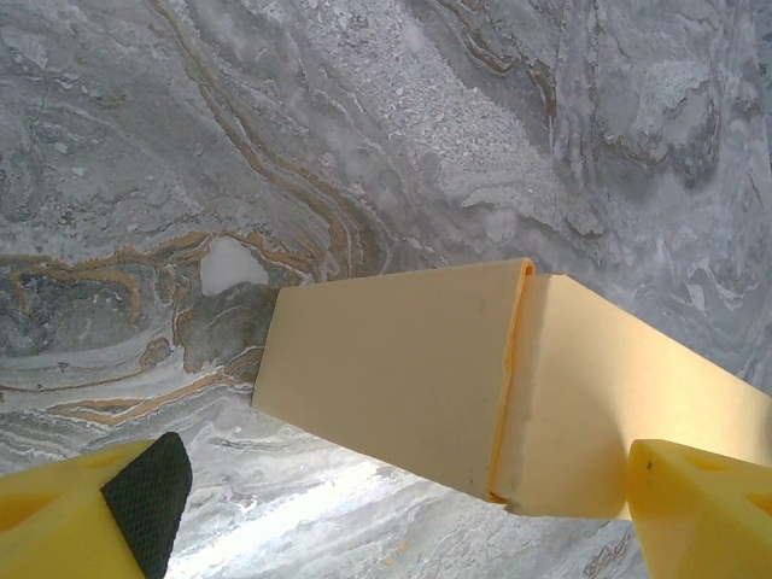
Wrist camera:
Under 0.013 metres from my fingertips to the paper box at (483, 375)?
No
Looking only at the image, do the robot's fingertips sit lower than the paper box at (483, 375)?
Yes
